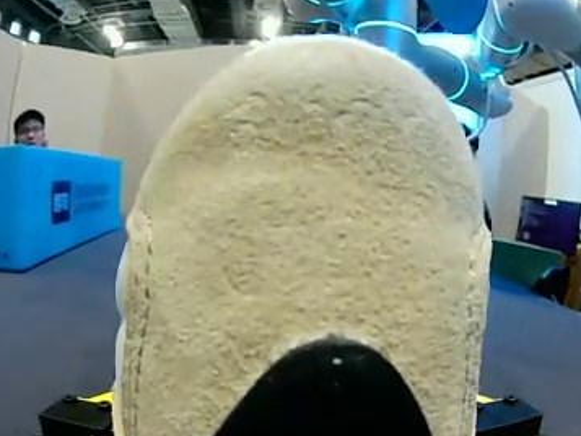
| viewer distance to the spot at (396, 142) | 0.05m |
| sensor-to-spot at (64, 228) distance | 0.40m |
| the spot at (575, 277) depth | 1.92m |
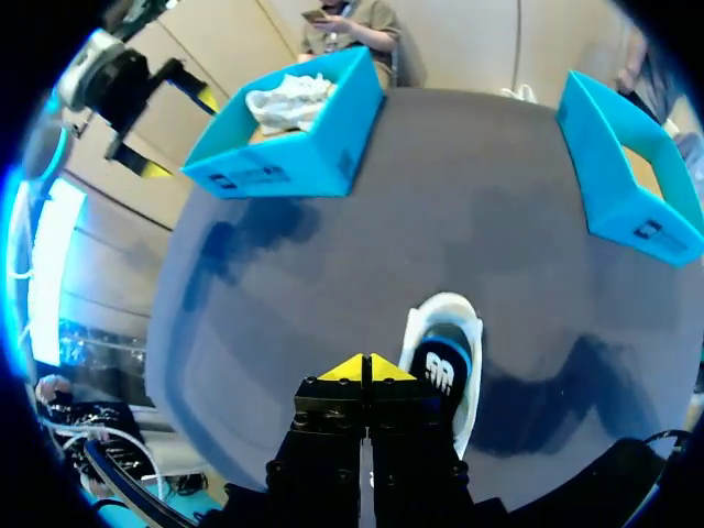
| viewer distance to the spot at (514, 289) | 0.26m |
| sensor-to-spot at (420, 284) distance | 0.29m |
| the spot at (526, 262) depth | 0.26m |
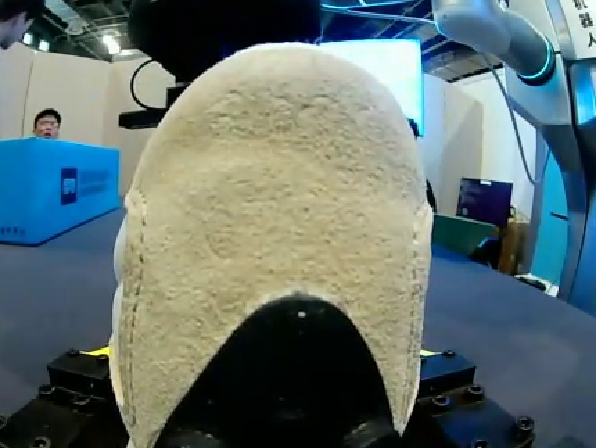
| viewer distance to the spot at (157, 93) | 2.10m |
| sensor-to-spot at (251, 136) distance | 0.06m |
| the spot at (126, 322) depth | 0.06m |
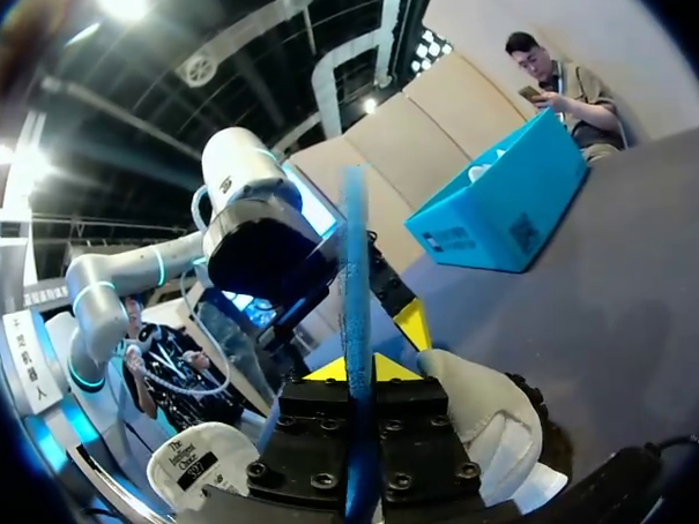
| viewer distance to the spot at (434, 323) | 0.37m |
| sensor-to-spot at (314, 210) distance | 1.84m |
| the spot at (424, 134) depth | 2.11m |
